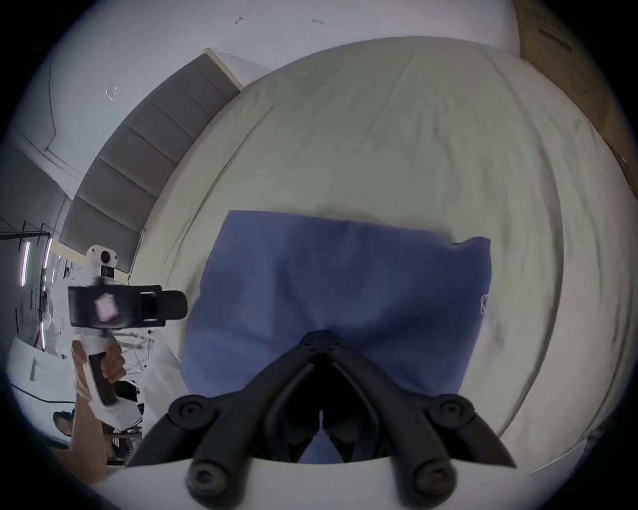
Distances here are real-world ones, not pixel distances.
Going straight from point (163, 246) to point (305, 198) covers 36.0 cm.
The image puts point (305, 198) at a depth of 18.8 cm.
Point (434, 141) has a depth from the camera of 14.8 cm.
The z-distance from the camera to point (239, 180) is 26.4 cm.
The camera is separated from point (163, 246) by 32.7 cm.
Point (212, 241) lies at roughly 23.7 cm from the camera.
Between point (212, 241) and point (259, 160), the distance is 14.1 cm.
